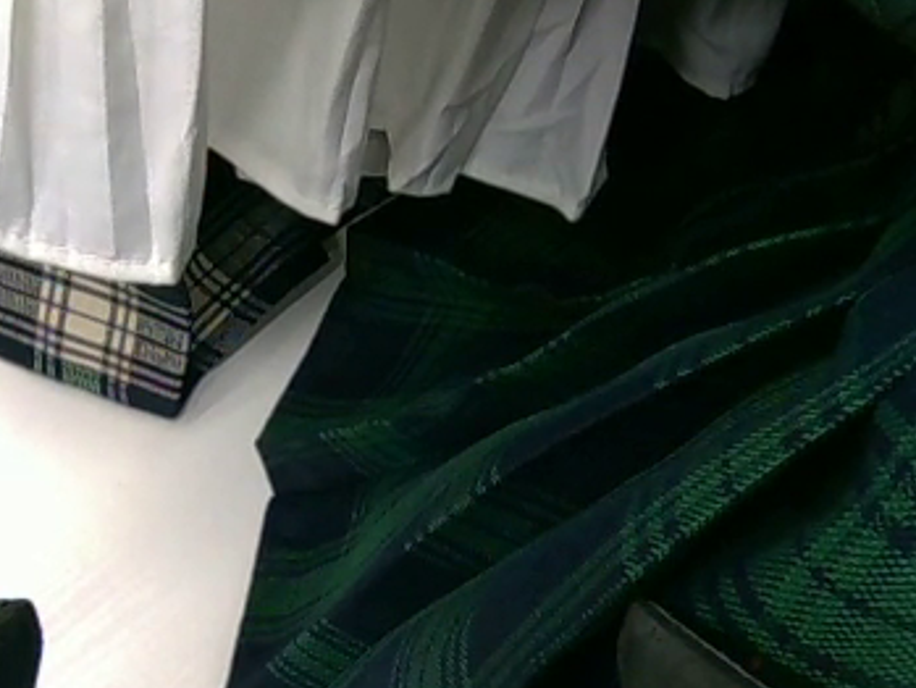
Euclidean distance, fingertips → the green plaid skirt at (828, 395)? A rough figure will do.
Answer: Straight-line range from the fingertips to the green plaid skirt at (828, 395): 0.07 metres.
